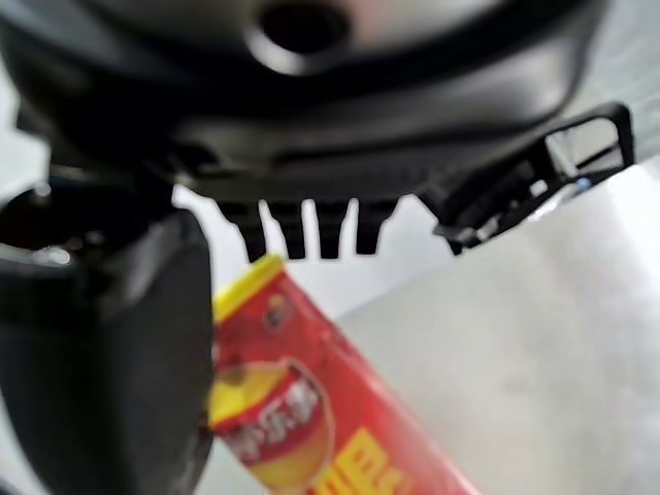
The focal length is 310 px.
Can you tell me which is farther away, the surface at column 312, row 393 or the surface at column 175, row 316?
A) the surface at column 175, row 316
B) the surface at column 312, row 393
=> B
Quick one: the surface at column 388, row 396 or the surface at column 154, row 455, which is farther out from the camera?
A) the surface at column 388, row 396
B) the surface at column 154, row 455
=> A
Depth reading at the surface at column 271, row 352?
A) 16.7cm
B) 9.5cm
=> B
